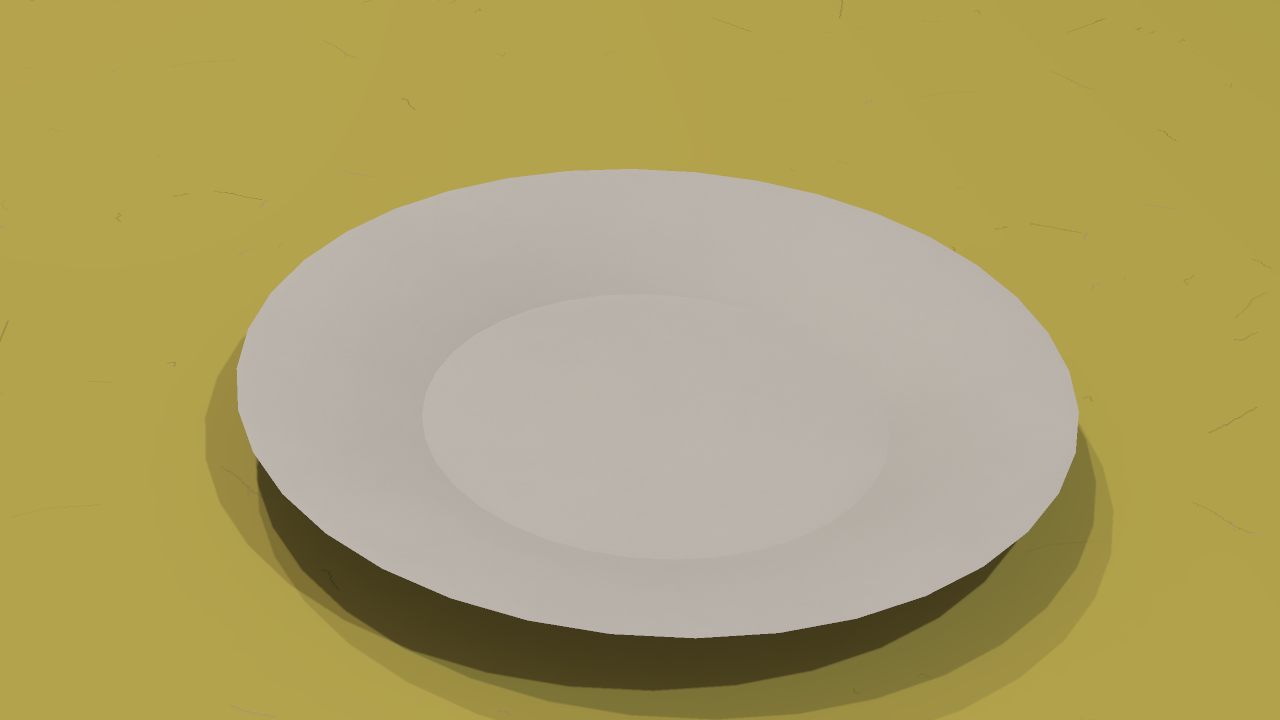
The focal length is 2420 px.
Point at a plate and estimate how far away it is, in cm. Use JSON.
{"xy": [657, 403], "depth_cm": 51.1}
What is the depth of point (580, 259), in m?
0.551
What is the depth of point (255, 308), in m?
0.542
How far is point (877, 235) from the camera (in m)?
0.554
